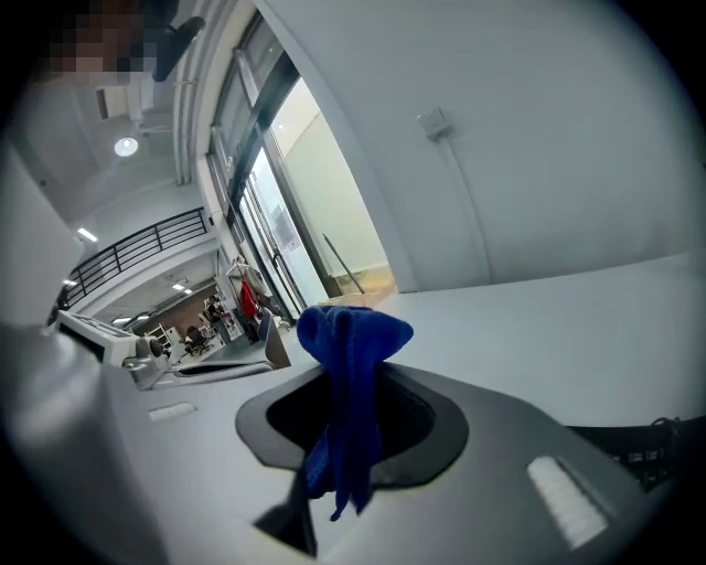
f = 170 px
Input: what depth is the surface at x=298, y=311 at
A) 2.39 m
B) 1.54 m
Output: A)
Input: Can you tell if the surface at x=453, y=264 is more than 0.25 m away from the camera?
A) Yes
B) No
Output: A)
Input: Can you tell me which is farther away, the surface at x=492, y=219 or the surface at x=236, y=264?
A) the surface at x=492, y=219
B) the surface at x=236, y=264
Output: B)
